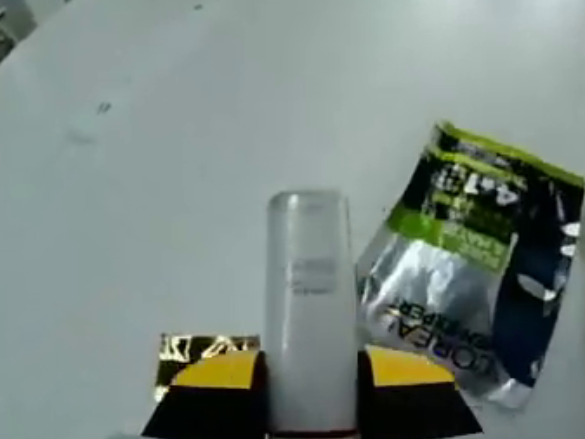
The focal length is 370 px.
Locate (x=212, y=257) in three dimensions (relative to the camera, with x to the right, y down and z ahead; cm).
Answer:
(-4.8, 2.3, 21.9)

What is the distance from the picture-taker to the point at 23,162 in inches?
12.49

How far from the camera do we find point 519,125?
0.744 ft

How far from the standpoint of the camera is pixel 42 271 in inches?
9.34

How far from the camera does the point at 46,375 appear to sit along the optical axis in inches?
7.59

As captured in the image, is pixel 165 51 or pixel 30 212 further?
pixel 165 51

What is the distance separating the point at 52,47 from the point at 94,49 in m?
0.159

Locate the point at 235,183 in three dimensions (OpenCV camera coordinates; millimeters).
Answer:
(-39, -24, 245)

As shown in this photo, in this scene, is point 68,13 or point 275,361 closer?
point 275,361

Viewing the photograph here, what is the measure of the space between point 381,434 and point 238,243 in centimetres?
16.4

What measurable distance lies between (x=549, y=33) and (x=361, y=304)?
13.62 inches

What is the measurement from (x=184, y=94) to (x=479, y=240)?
0.880 ft

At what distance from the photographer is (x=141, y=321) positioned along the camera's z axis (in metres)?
0.204

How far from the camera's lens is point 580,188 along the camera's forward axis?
0.189 metres

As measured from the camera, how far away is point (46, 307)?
220 mm

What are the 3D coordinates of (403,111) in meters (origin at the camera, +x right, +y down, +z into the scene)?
(0.081, -0.078, 0.252)

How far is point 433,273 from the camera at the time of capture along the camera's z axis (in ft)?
0.609

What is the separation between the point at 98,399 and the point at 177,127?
21.5 cm

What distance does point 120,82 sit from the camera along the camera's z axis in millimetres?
349

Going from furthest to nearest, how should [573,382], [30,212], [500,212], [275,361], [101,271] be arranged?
[30,212] > [101,271] > [500,212] > [573,382] > [275,361]

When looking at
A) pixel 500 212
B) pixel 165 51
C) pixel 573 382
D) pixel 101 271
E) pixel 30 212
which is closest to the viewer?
pixel 573 382

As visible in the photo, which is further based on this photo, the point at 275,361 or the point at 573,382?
the point at 573,382

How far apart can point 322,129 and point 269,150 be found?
0.131 feet
